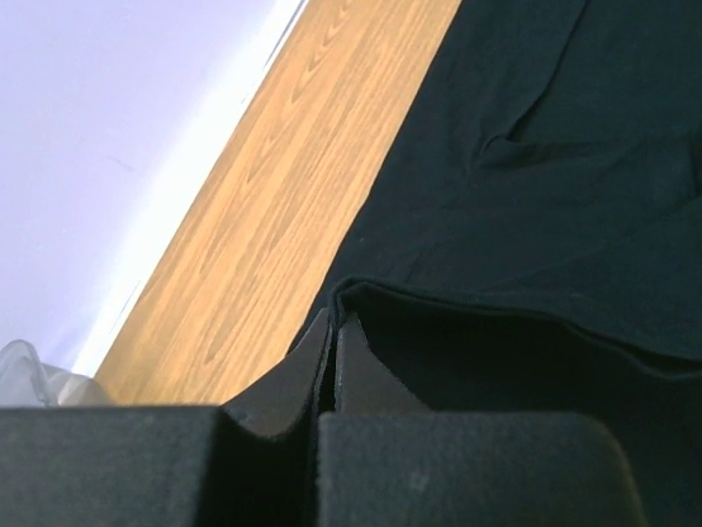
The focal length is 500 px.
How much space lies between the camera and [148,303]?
0.51m

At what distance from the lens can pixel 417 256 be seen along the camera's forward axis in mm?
349

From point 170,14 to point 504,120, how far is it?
0.35m

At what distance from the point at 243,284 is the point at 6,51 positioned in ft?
0.90

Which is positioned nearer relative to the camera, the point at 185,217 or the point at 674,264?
the point at 674,264

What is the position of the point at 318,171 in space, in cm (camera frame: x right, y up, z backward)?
(-2.8, 8.1, -43.9)

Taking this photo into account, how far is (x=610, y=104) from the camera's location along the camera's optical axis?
0.31 m

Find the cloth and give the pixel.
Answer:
(483, 317)

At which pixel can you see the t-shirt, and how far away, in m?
[584,177], 0.304 m

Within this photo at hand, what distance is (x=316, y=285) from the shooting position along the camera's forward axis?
399 millimetres

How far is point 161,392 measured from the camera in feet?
1.51

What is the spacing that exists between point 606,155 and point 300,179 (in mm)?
251

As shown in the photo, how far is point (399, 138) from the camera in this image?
1.283 ft

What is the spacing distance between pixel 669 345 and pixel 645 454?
0.06m

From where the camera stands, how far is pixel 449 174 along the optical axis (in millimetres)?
355

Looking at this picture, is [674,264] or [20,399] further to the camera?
[20,399]

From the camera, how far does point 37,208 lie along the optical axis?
18.53 inches

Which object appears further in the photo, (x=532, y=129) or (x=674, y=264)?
(x=532, y=129)

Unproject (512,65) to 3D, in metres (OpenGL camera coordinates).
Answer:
(0.118, 0.145, -0.357)
